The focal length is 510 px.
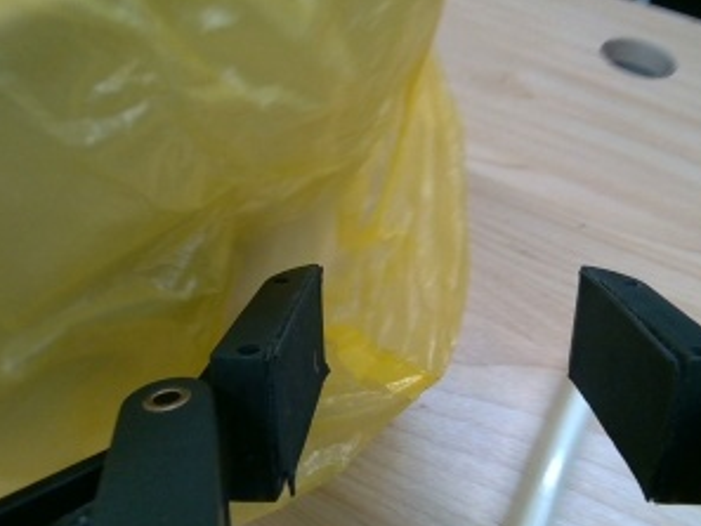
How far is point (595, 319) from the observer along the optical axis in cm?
8.9

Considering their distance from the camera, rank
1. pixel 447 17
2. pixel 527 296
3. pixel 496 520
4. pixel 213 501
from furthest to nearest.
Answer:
1. pixel 447 17
2. pixel 527 296
3. pixel 496 520
4. pixel 213 501

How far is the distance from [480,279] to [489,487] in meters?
0.081

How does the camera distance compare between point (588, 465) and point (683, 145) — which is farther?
point (683, 145)

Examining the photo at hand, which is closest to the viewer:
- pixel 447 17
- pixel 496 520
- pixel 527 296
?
pixel 496 520

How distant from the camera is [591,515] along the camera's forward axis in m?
0.149

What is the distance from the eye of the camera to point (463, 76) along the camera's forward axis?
0.298 m

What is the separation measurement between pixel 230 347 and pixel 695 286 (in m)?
0.209

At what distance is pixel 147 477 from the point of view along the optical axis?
56mm

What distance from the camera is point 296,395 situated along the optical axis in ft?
0.269

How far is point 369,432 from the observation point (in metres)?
0.160

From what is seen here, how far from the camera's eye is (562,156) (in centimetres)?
25.5

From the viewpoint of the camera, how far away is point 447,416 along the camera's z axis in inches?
6.69

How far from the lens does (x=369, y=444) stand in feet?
0.538

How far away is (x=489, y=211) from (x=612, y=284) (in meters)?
0.147

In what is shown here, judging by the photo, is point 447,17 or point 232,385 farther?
point 447,17

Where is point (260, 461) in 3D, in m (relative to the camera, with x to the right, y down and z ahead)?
(-0.013, 0.028, 0.074)

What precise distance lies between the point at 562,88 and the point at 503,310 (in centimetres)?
17.0

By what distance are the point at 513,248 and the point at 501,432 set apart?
0.083 meters

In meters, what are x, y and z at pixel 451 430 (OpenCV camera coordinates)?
(0.034, 0.056, 0.167)

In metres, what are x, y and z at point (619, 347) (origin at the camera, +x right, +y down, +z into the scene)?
(0.045, 0.014, 0.080)

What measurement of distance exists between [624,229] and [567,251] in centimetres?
3.4

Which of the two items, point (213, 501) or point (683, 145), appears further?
point (683, 145)
